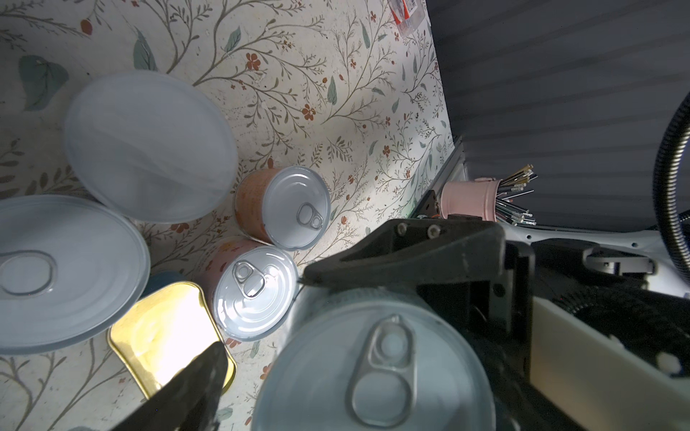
Input: How far are the gripper fingertips from the silver-lidded can at (373, 373)? No need to be exact.
Output: 23 mm
